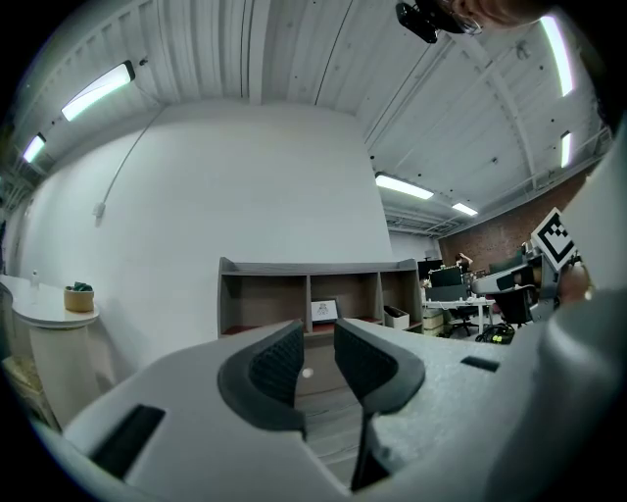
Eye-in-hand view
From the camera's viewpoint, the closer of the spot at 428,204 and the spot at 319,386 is the spot at 319,386.
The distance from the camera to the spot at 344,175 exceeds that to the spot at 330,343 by thirty-one centimetres.
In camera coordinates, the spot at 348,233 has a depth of seventy-eight centimetres.
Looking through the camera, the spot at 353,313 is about sixty-five centimetres away.
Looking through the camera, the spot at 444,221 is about three hundred sixty-eight centimetres away.
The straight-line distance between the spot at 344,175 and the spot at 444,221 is four hundred seventy-two centimetres.
